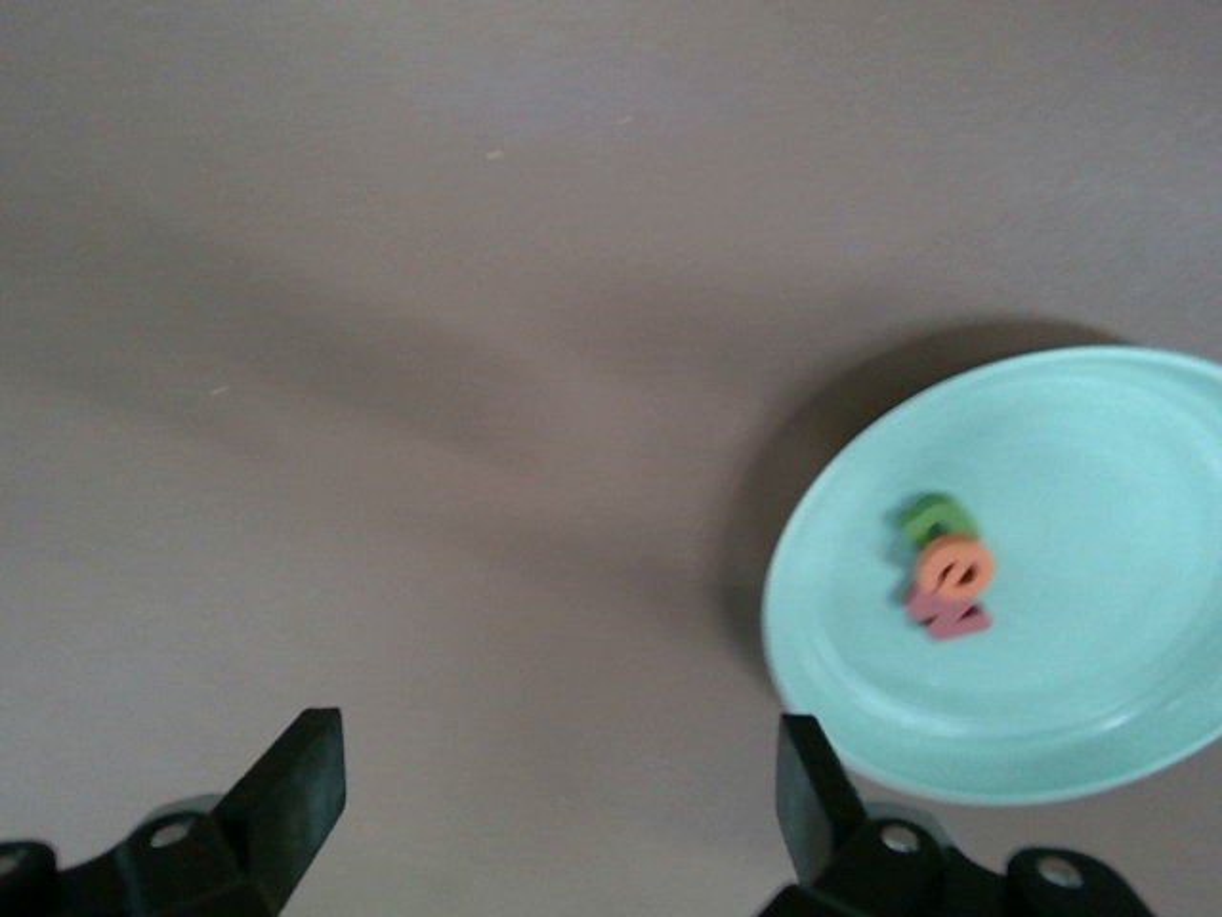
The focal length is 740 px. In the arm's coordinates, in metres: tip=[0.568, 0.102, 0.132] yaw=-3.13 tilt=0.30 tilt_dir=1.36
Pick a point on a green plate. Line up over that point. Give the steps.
Green plate: at (1117, 470)
Where the gripper would land: (607, 476)
Error right in the image: about 0.186 m
Error up in the image: about 0.011 m
Image right, in the arm's axes = (cos(yaw), sin(yaw)) = (cos(-3.13), sin(-3.13)) = (-1.000, -0.012)
Image up, in the arm's axes = (-sin(yaw), cos(yaw)) = (0.012, -1.000)
Move = error right * image right + error up * image up = 0.186 * (-1.000, -0.012) + 0.011 * (0.012, -1.000) = (-0.186, -0.013) m
New position = tip + move = (0.568, 0.102) + (-0.186, -0.013) = (0.382, 0.089) m
Length of the move = sqrt((-0.186)^2 + (-0.013)^2) = 0.186 m
Lined up to begin with (within 0.02 m)? 0.186 >= 0.02, so no
